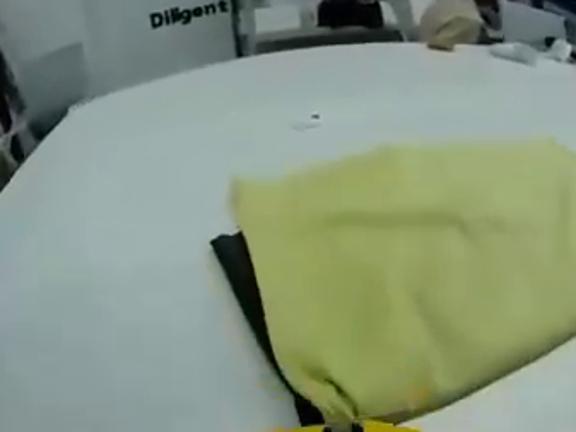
Prompt: At what distance from the camera does the dark strip located at (257, 311) appear? Tell me briefly.
Response: Looks like 18.5 cm.

Prompt: Which one's further back, the surface at (558, 395) or the surface at (491, 96)? Answer in a sentence.
Response: The surface at (491, 96) is the more distant one.

Prompt: Is the white table located at (82, 366) in excess of 10 cm from the lens?
Response: Yes

